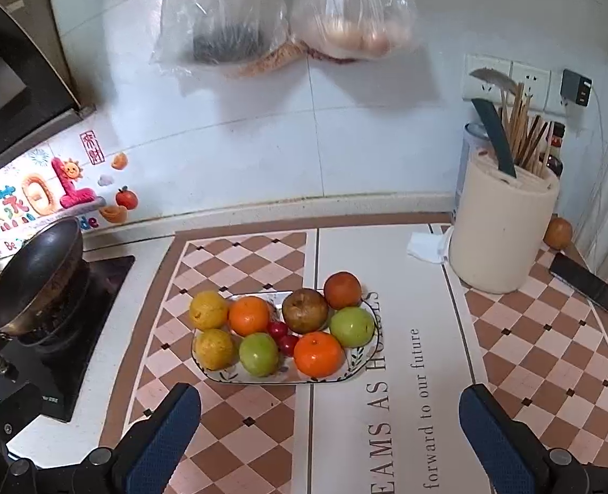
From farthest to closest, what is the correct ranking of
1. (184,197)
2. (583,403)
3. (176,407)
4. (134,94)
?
1. (184,197)
2. (134,94)
3. (583,403)
4. (176,407)

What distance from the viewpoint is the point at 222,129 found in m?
0.570

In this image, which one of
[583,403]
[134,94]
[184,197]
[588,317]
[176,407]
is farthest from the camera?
[184,197]

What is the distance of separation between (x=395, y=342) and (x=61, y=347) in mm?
636

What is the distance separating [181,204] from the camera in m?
0.686

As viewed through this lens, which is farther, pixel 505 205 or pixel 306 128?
pixel 306 128

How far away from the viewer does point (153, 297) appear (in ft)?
1.914

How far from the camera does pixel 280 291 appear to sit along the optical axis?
511mm

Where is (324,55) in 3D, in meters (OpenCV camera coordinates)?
(0.026, -0.294, 0.441)

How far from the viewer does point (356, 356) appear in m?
0.424

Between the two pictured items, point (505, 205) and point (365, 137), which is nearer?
point (505, 205)

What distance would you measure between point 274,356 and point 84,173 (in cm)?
60.5

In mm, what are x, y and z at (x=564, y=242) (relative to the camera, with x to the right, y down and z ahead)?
(517, -30, 507)

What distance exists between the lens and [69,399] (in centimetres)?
42.5

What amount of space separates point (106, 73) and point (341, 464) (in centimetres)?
73.9

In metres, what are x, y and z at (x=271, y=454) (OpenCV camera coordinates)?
(-0.045, 0.253, 0.346)

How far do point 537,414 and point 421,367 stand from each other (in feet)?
0.612

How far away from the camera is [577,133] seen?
0.474m

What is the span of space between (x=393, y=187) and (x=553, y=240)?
351 millimetres

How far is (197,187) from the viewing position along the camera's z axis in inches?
25.93

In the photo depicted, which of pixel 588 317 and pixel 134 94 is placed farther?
pixel 134 94

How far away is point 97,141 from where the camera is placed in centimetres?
57.1

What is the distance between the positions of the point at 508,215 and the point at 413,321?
212 mm
